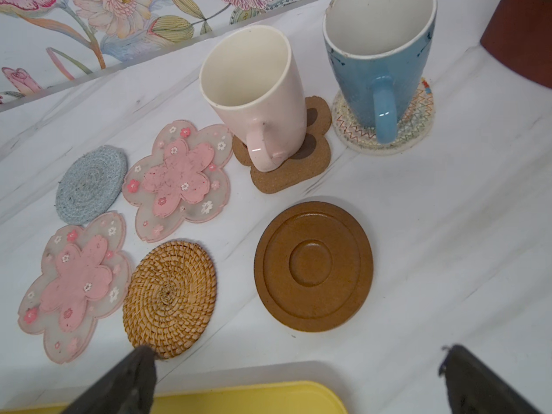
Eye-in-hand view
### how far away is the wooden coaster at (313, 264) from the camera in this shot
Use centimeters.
26.9 cm

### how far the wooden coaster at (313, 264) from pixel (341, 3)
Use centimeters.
20.8 cm

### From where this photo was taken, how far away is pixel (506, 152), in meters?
0.247 m

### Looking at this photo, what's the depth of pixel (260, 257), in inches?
11.1 in

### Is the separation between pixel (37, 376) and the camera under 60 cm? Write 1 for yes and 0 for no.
1

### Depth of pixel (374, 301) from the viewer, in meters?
0.246 m

